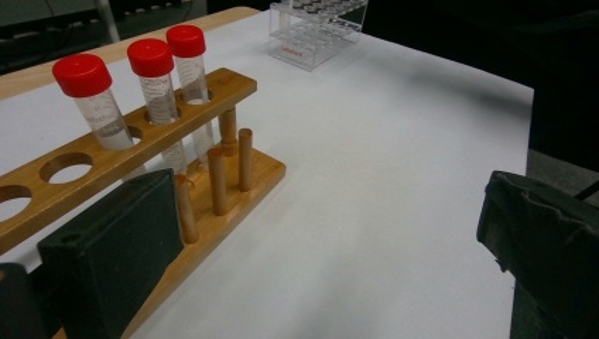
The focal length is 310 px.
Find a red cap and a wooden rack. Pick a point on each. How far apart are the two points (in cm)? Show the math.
Red cap: at (79, 71), depth ≈ 13.4 cm
Wooden rack: at (57, 198), depth ≈ 13.9 cm
Difference across the image ≈ 5.8 cm
Depth difference = 13.9 - 13.4 = 0.5 cm
Total distance = √(difference across the image² + depth difference²) = √(5.8² + 0.5²) = 5.8 cm
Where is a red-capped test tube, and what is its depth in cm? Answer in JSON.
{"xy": [149, 51], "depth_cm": 15.3}
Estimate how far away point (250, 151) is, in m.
0.221
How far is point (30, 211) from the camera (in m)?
0.133
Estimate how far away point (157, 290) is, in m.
0.185
